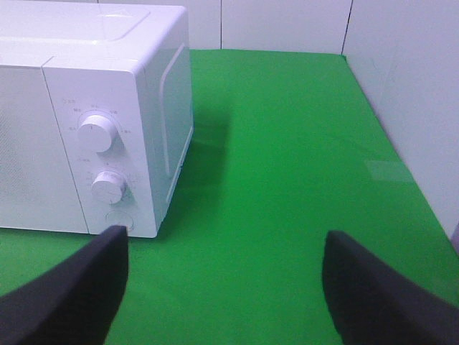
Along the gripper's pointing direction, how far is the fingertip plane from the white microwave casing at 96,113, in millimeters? 268
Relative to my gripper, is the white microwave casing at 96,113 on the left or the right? left
